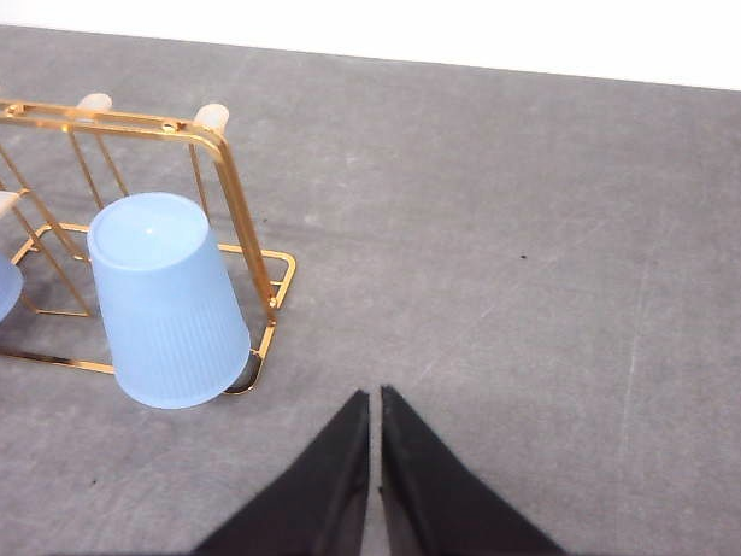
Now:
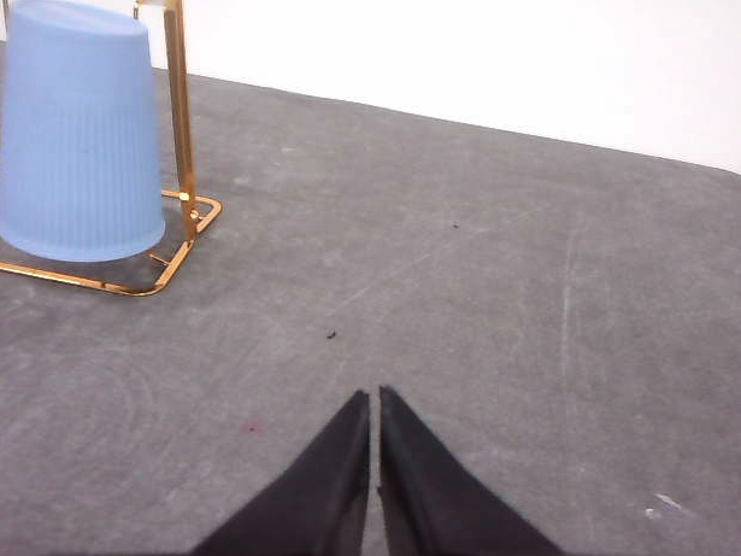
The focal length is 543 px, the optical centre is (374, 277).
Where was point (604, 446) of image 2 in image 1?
[648, 549]
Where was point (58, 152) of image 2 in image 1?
[155, 346]
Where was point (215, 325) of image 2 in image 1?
[303, 424]
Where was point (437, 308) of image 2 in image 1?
[502, 381]
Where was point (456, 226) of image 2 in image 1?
[524, 256]
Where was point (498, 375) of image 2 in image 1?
[556, 467]
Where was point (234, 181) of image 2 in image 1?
[304, 221]
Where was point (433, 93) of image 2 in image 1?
[505, 44]
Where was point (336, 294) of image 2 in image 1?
[406, 373]
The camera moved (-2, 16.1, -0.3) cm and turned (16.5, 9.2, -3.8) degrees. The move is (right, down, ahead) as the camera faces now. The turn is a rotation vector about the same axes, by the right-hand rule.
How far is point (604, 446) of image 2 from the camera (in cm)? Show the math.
Match in image 1: (648, 549)
Lens distortion: small
Corrected for the turn = (648, 549) rotated by (-16.5, -9.2, 3.8) degrees = (565, 773)
Shift in y = 773 - 446 = 327 px
Pixels from centre = 773 - 277 = 496 px
Depth = (focal length * move down - pixels from centre * move ahead) / shift = (543 * 16.1 - 496 * (-0.3)) / 327 = (8742.3 - (-148.8)) / 327 = 8891.1 / 327 = 27.2 cm
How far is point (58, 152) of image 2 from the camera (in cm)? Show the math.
Match in image 1: (155, 346)
Lens distortion: small
Corrected for the turn = (155, 346) rotated by (-16.5, -9.2, 3.8) degrees = (10, 509)
Shift in y = 509 - 152 = 357 px
Pixels from centre = 509 - 277 = 232 px
Depth = (focal length * move down - pixels from centre * move ahead) / shift = (543 * 16.1 - 232 * (-0.3)) / 357 = (8742.3 - (-69.6)) / 357 = 8811.9 / 357 = 24.7 cm
